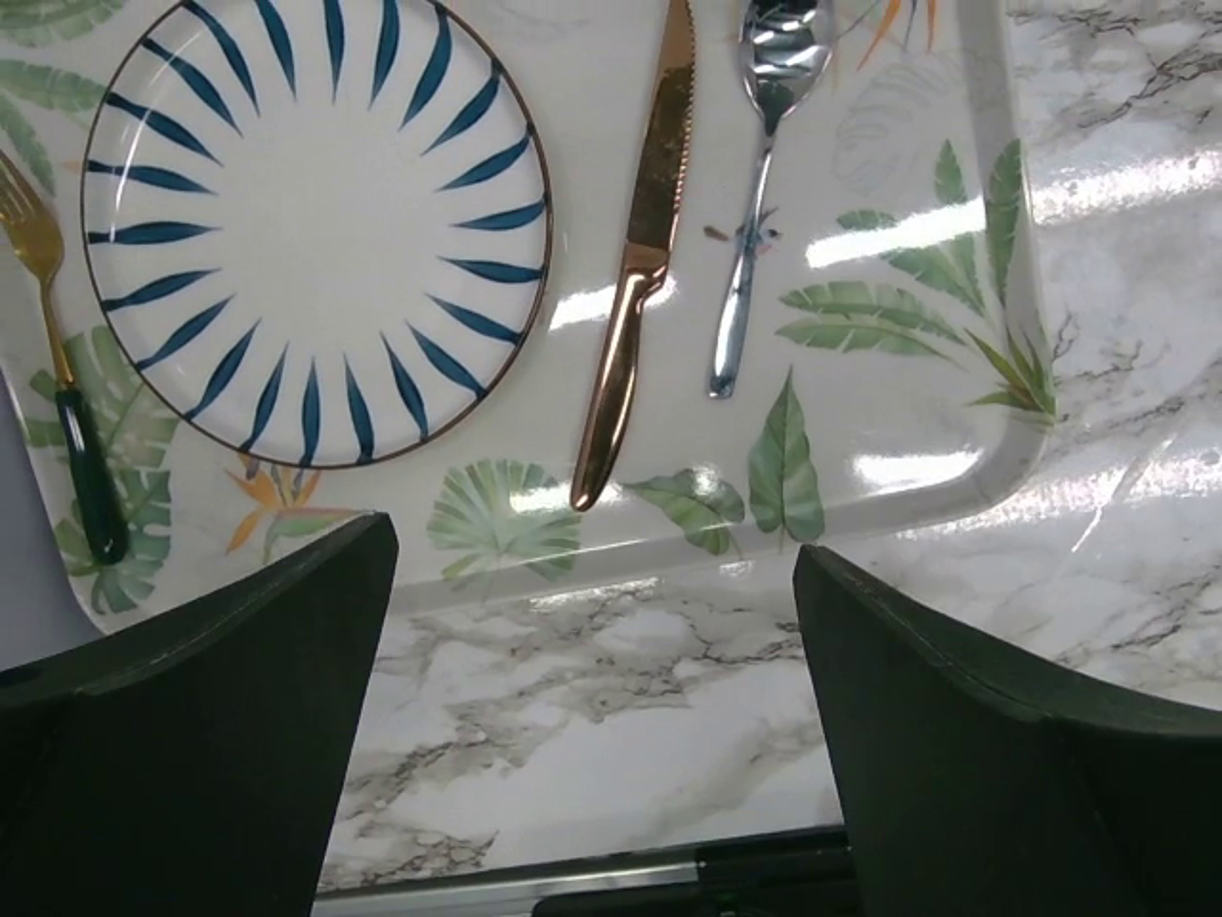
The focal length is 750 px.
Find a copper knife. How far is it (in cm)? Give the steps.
Position in the image: (669, 138)
Opposite edges: (624, 254), (669, 263)
Span in pixels = sqrt((669 - 624)^2 + (263 - 254)^2) = 46 px
Actual span: about 1.9 cm
Depth = focal length * actual span / span in pixels = 750 * 1.9 / 46 = 31.0 cm
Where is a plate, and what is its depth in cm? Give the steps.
Position in the image: (319, 209)
Opposite edges: (86, 234), (548, 234)
Span in pixels = 548 - 86 = 462 px
Actual span: about 20.5 cm
Depth = focal length * actual span / span in pixels = 750 * 20.5 / 462 = 33.3 cm
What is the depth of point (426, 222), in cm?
31.4
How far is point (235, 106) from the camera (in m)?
0.313
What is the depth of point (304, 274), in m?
0.323
